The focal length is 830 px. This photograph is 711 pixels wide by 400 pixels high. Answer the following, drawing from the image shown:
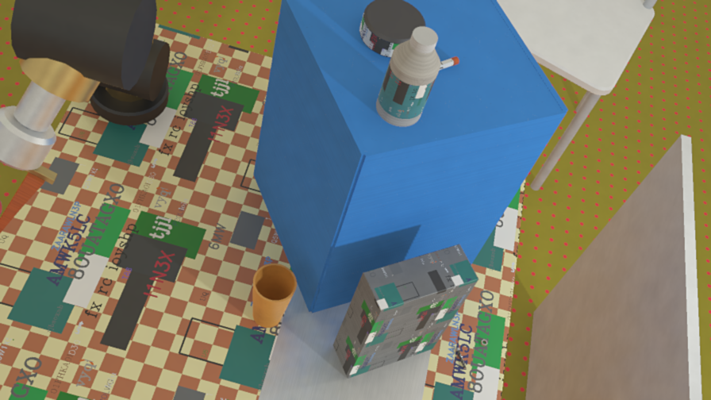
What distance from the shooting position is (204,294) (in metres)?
1.337

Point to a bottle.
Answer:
[409, 78]

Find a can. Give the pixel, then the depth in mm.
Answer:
(389,25), 1093 mm

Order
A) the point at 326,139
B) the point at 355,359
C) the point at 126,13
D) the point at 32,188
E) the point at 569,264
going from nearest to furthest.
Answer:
the point at 126,13, the point at 32,188, the point at 326,139, the point at 355,359, the point at 569,264

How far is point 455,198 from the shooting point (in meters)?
1.204

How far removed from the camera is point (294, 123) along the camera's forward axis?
3.989 ft

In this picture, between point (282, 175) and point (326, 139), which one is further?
point (282, 175)

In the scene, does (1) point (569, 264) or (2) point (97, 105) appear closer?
(2) point (97, 105)

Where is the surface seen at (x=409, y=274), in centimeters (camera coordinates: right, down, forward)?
(7.4, 10.2, 114.8)

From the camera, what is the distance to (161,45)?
4.667ft

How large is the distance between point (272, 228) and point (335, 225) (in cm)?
30.6

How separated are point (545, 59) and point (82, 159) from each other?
121.2cm

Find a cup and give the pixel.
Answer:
[272, 288]

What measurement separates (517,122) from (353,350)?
1.385 feet

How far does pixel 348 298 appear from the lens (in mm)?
1363

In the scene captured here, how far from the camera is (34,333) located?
1.247 meters

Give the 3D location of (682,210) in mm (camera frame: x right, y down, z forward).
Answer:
(590, 19, 1499)

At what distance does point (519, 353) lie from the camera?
215.2 centimetres

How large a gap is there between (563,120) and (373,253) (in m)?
1.575

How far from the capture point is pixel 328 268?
1236mm

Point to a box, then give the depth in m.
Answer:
(403, 309), 1.141 m
